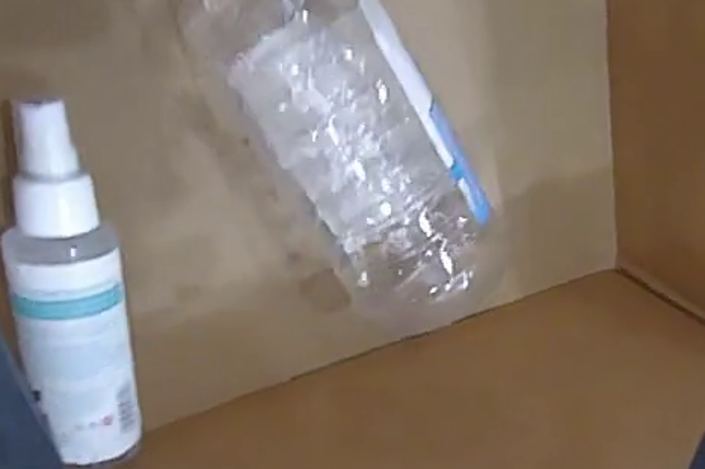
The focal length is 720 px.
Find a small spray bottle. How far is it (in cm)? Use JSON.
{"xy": [70, 272], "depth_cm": 24.8}
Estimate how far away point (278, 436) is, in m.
0.307
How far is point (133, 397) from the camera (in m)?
0.289
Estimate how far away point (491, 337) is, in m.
0.328
